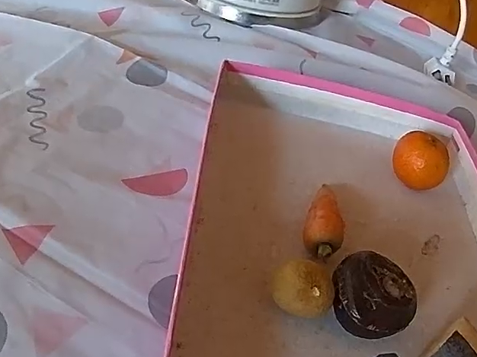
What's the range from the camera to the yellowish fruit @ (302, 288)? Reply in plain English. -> Close to 19.8 cm.
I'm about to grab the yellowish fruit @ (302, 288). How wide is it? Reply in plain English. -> Just about 2.7 cm.
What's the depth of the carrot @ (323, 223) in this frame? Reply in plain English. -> 23.0 cm or so.
